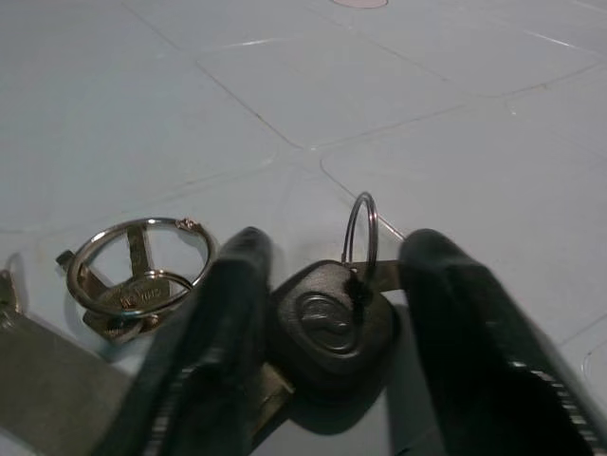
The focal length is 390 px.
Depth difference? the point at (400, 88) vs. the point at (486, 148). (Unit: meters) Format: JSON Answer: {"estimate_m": 0.034}
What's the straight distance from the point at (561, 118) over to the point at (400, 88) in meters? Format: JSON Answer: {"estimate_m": 0.080}
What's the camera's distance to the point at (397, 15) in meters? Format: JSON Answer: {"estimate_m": 0.280}
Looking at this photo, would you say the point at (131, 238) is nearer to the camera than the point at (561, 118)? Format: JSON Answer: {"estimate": true}
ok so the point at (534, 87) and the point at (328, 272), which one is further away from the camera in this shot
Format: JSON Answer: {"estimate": "point at (534, 87)"}
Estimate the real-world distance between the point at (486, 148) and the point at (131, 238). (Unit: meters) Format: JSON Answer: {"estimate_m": 0.147}
